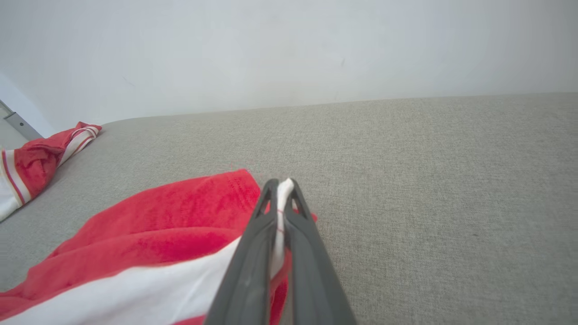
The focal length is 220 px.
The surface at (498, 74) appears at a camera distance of 37 cm.
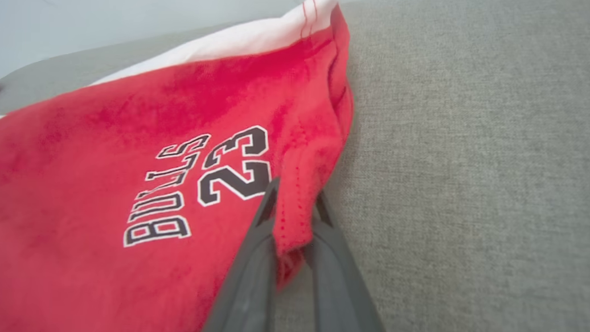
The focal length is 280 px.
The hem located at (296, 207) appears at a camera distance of 8 cm.
